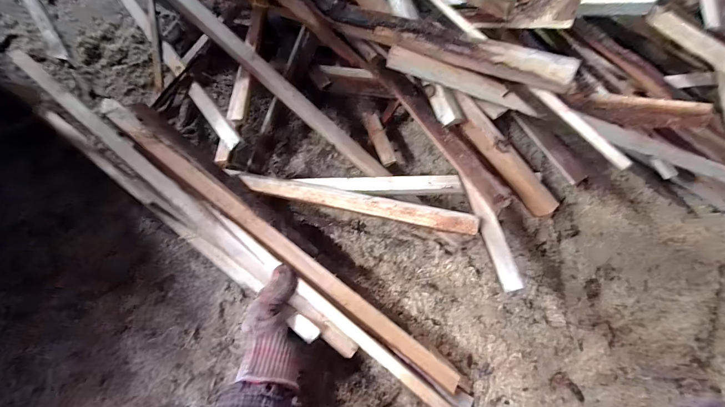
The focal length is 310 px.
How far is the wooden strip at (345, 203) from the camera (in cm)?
35.7
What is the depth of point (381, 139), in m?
0.396
